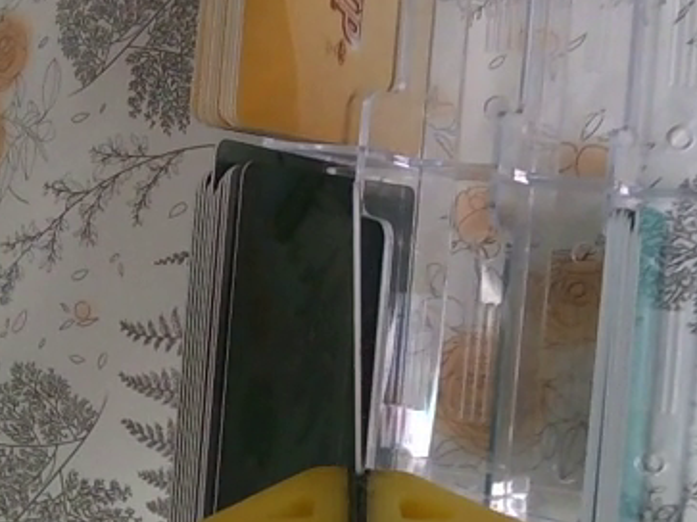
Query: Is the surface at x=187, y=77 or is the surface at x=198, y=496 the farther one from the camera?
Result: the surface at x=187, y=77
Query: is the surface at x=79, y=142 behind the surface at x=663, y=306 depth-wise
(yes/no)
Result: yes
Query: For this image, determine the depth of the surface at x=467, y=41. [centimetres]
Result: 24.5 centimeters
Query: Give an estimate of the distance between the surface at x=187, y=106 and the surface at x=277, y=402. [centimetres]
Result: 16.2 centimeters
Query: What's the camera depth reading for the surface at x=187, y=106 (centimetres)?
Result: 28.1 centimeters
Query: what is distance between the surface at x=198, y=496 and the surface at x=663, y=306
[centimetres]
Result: 15.2 centimeters
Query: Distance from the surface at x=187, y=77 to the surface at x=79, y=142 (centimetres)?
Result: 5.4 centimeters
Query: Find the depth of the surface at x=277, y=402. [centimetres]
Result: 15.2 centimeters
